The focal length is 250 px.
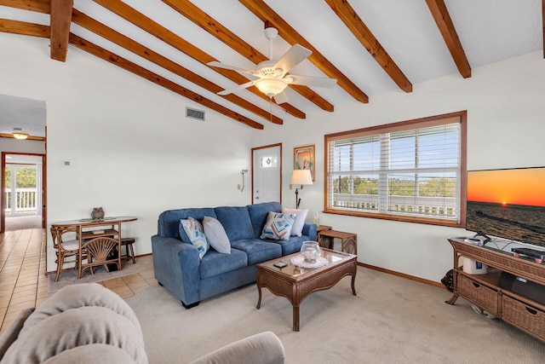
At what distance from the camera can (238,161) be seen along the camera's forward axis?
5816 millimetres

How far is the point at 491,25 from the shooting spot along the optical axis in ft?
7.52

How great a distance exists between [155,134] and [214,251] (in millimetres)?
2736

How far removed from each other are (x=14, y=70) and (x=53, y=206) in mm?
1887

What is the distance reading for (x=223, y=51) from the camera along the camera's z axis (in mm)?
3301

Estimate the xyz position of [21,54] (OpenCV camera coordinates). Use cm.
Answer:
(-338, -171, 340)

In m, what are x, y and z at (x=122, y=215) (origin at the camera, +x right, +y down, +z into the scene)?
(-2.51, 0.56, 4.21)

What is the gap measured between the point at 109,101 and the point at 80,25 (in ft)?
4.01

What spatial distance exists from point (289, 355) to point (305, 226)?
7.09 ft

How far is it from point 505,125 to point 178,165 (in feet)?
15.9

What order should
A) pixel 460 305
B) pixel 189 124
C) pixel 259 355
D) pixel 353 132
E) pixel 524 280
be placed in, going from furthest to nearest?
1. pixel 189 124
2. pixel 353 132
3. pixel 460 305
4. pixel 524 280
5. pixel 259 355

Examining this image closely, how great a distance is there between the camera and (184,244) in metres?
2.69

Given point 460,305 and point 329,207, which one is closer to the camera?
point 460,305

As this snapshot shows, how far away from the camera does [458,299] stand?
9.11 feet

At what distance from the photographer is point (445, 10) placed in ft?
7.05

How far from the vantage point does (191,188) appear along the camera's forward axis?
505 centimetres

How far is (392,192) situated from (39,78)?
17.3ft

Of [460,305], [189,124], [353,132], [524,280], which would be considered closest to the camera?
[524,280]

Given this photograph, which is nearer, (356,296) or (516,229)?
(516,229)

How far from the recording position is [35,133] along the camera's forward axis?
235 inches

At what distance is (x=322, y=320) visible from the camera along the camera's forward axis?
2340 millimetres

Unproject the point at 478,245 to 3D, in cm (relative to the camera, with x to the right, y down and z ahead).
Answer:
(195, 60, 239)
